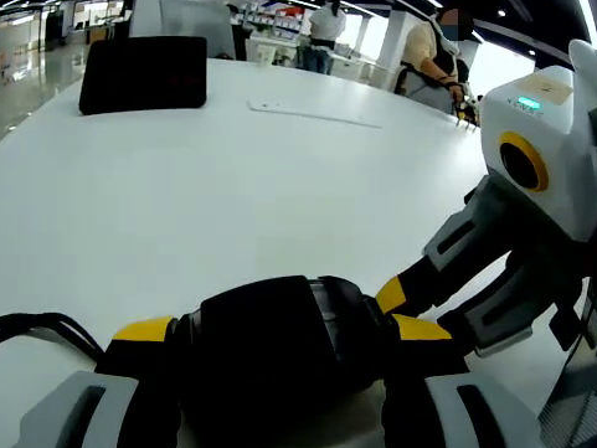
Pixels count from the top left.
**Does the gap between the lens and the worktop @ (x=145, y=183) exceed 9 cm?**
yes

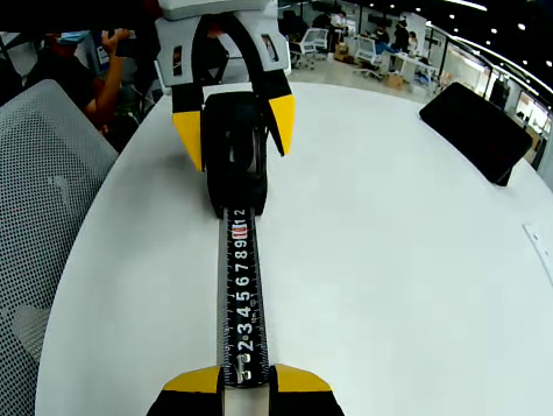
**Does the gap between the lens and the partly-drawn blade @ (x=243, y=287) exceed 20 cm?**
no

